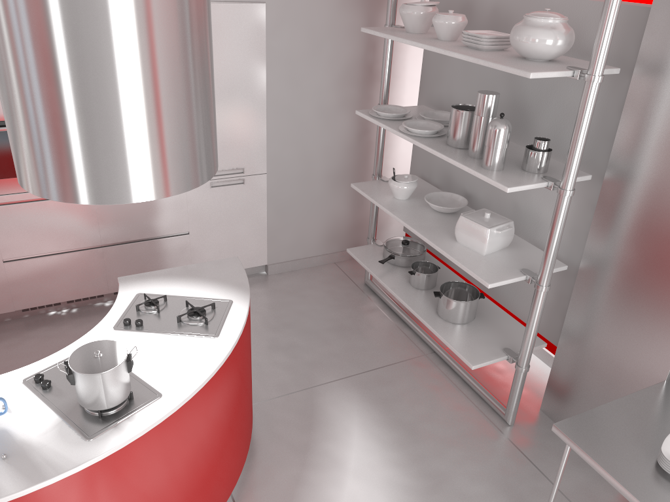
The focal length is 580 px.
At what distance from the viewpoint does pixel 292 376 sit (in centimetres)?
359

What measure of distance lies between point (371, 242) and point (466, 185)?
92 centimetres

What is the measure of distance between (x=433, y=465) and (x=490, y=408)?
1.97 ft

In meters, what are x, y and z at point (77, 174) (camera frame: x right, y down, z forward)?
(-0.74, -0.22, 1.67)

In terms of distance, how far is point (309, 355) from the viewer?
3779 millimetres

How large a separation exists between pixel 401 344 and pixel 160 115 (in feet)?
8.75

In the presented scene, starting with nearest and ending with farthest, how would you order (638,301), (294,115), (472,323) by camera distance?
(638,301) → (472,323) → (294,115)

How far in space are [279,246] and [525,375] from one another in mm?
2212

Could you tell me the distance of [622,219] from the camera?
8.89 feet

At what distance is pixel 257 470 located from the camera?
2.93 meters

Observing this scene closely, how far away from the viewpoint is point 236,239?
14.5 feet

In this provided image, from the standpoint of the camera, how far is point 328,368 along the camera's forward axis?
145 inches

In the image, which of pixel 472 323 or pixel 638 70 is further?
pixel 472 323

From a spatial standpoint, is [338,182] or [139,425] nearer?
[139,425]

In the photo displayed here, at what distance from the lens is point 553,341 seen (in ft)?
10.9

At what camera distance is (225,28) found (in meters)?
3.72

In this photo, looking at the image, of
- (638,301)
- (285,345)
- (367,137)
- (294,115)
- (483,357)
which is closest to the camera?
(638,301)

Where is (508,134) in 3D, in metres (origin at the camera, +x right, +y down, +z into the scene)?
(0.82, -0.55, 2.75)

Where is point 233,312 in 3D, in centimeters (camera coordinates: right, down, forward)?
(-46, 28, 262)

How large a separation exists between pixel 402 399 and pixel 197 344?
152cm

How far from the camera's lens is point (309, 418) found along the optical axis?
328cm

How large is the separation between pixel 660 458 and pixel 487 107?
5.60ft

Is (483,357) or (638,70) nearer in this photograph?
(638,70)
